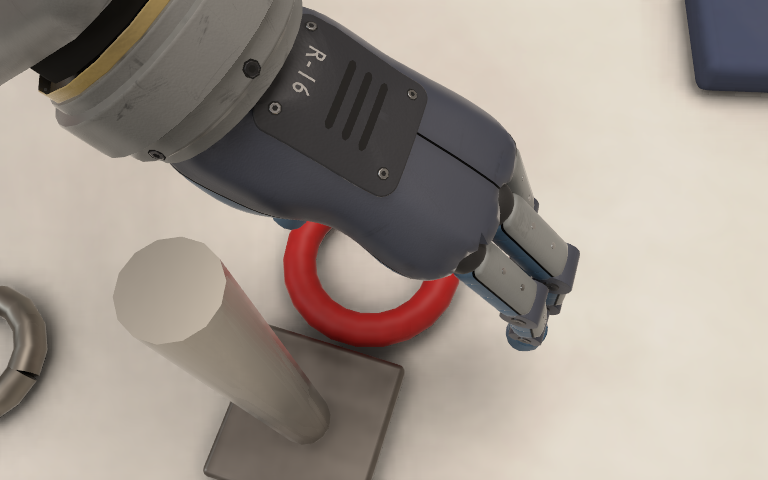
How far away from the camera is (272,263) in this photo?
0.32 meters

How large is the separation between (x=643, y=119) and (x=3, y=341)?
1.119 feet

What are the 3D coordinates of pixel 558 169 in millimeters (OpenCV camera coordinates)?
(90, -36, 336)

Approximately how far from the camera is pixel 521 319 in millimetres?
204

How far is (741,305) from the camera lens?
303 mm

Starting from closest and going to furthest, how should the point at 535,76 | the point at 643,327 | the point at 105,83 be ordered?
the point at 105,83 < the point at 643,327 < the point at 535,76

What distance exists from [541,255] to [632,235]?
0.467 ft

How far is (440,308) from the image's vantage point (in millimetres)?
296

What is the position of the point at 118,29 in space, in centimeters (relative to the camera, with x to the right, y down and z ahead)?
(-5.1, -4.0, 12.4)

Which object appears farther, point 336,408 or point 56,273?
point 56,273

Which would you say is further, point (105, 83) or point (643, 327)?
point (643, 327)

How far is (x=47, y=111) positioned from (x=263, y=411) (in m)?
0.26

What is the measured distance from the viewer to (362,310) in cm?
31.0

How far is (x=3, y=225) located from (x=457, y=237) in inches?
10.74

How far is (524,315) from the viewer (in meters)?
0.20

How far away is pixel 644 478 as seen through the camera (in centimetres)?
27.5

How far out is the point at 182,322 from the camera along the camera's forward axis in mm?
123

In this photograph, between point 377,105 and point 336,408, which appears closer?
point 377,105

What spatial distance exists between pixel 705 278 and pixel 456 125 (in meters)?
0.19

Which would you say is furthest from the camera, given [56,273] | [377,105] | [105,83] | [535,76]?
[535,76]

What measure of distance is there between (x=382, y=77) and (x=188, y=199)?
7.92 inches

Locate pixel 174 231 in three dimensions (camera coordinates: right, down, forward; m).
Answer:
(-0.107, -0.004, 0.331)

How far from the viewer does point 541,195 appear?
330 millimetres
